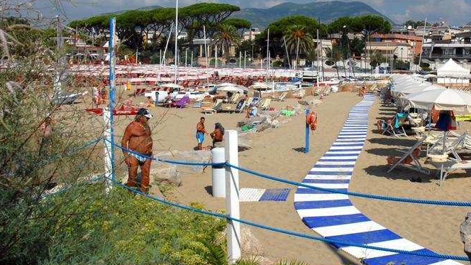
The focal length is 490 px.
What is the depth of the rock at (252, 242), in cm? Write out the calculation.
Edges: (243, 224), (243, 256)
True span ≈ 30.1 cm
Span in pixels = 256 - 224 = 32 px
Distance from the camera = focal length × true span / span in pixels = 490 × 30.1 / 32 = 460.9 cm
